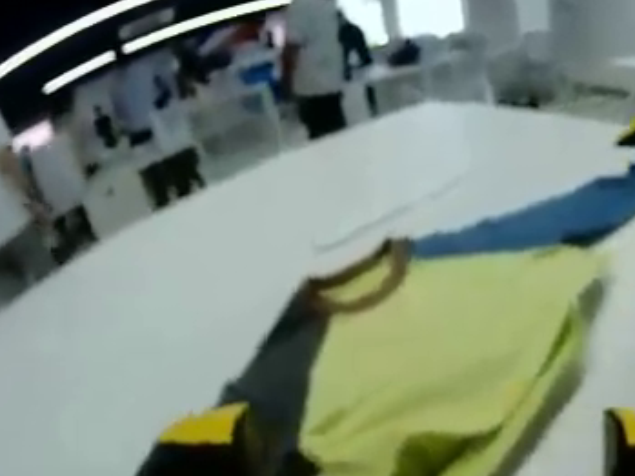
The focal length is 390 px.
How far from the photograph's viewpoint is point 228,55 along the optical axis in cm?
532.5

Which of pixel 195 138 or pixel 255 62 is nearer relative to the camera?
pixel 195 138

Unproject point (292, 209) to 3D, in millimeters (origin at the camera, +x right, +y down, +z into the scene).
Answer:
(-47, -51, 704)

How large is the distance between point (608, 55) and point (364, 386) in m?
5.001

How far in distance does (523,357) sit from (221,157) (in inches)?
73.86

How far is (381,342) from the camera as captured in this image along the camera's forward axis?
1.128ft

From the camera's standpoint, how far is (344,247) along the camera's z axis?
0.530 meters

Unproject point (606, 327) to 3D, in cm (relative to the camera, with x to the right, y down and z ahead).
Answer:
(24.9, 8.0, 26.3)

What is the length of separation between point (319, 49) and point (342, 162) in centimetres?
134.7

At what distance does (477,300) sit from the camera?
0.347 meters

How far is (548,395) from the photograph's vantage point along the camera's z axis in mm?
237

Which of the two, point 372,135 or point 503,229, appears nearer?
point 503,229

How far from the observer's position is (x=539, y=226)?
0.422m

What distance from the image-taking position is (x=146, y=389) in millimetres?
390

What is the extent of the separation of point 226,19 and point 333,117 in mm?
4272

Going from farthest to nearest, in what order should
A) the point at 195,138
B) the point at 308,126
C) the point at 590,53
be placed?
the point at 590,53 > the point at 308,126 > the point at 195,138

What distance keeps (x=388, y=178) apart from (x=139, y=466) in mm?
606

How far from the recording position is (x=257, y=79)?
2.332 meters

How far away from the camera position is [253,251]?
1.965ft

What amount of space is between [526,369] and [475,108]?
0.985 metres

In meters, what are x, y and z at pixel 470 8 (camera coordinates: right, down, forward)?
(1.635, -2.816, 3.810)

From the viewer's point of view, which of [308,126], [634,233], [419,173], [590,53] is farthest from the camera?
[590,53]

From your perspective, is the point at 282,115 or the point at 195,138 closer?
the point at 195,138
